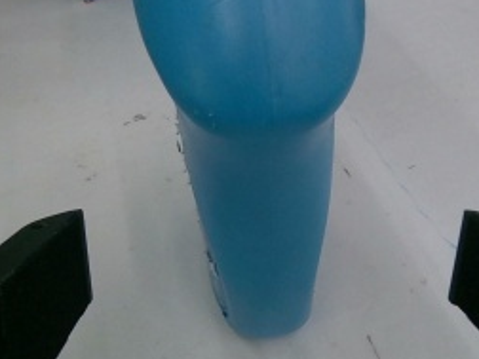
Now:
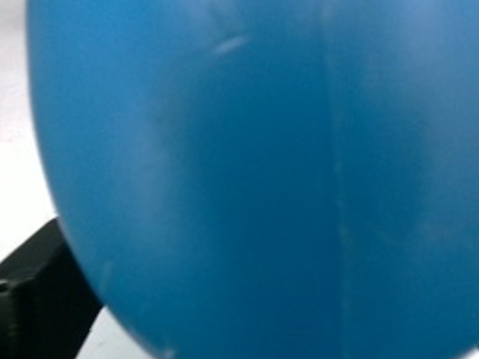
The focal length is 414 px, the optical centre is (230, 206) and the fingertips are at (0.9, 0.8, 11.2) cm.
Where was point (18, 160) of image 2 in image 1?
[42, 116]
